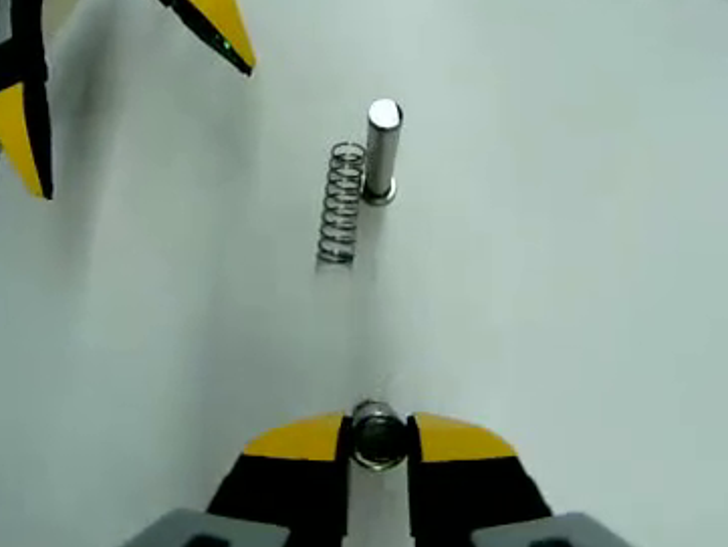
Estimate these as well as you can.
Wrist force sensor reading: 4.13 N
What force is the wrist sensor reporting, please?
4.13 N
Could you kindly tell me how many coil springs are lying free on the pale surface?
There is one coil spring on the surface.
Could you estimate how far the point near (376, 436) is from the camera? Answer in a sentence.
The point near (376, 436) sits about 12.0 cm away.
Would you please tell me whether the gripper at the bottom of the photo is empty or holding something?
It is holding a small metal cylindrical part between its fingers.
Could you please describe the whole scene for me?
A gripper with yellow and black fingers is holding a small, shiny metal cylindrical part above a plain, pale surface. Beyond it are a coil spring and a smooth metal pin with a flanged end, close beside each other. Part of another yellow and black gripper can be seen at the top left.
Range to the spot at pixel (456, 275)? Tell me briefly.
About 17.7 cm from the camera.
